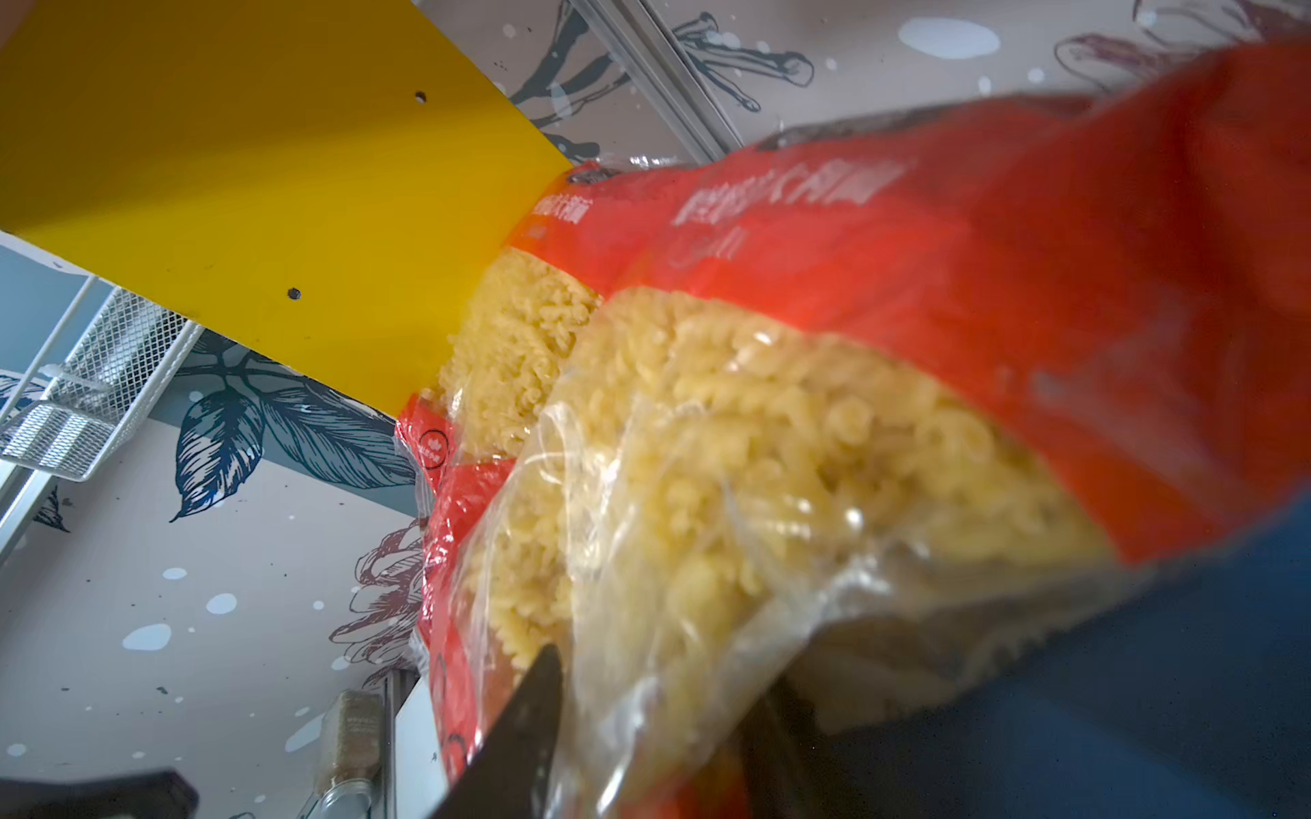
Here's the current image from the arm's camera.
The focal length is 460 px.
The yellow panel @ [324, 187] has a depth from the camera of 25.5 centimeters.
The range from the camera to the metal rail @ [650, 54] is 48.4 centimeters.
